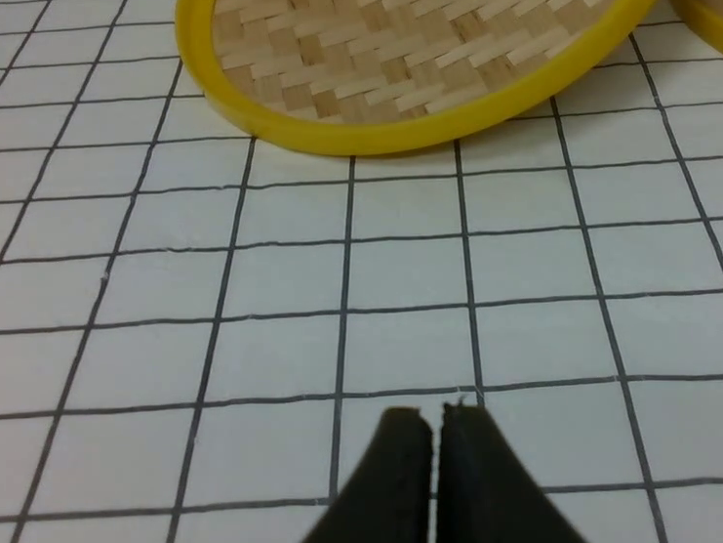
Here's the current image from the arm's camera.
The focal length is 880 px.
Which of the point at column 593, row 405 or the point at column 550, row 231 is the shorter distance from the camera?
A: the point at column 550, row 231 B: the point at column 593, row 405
B: the point at column 593, row 405
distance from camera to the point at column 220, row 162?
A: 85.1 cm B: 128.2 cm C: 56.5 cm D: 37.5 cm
D: 37.5 cm
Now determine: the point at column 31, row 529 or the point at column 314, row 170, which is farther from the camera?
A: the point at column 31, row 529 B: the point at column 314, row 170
B: the point at column 314, row 170
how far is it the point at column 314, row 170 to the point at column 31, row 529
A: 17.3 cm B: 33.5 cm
A: 17.3 cm
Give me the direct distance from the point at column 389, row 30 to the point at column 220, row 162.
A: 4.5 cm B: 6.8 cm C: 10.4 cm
C: 10.4 cm
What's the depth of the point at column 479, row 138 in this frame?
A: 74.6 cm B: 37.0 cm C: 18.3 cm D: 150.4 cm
B: 37.0 cm
